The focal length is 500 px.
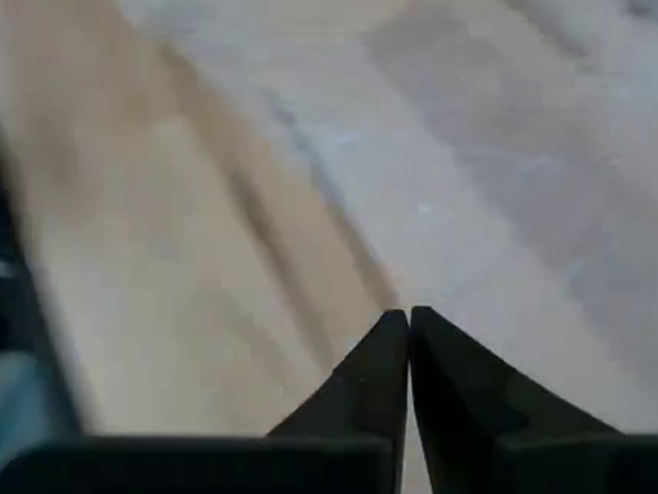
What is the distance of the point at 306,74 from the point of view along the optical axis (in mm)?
236

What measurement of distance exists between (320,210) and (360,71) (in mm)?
68

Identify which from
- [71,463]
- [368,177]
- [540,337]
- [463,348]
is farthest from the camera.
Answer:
[368,177]

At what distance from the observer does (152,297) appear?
0.227 metres

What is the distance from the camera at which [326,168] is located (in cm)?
21.8

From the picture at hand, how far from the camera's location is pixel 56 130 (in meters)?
0.277

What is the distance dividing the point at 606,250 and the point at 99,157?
23.9 centimetres

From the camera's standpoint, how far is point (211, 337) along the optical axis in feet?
0.697

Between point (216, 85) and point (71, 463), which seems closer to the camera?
point (71, 463)

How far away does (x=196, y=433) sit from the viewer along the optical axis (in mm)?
203

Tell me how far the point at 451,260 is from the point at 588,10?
122 mm

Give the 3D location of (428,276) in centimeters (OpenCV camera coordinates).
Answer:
(3.8, 1.1, 19.0)

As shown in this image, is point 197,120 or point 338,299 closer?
point 338,299

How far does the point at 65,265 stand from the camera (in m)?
0.248

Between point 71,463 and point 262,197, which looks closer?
point 71,463

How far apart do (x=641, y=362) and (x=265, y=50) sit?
0.694 ft

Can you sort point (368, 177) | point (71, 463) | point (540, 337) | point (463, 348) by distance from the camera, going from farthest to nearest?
point (368, 177) > point (540, 337) > point (463, 348) > point (71, 463)

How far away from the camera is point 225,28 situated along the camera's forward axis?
0.260m

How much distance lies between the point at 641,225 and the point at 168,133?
0.700 feet

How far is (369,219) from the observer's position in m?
0.205

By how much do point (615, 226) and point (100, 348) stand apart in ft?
0.717

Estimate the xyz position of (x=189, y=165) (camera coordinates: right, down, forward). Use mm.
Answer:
(-65, -39, 242)

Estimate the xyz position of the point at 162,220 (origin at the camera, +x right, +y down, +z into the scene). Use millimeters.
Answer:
(-77, -12, 238)
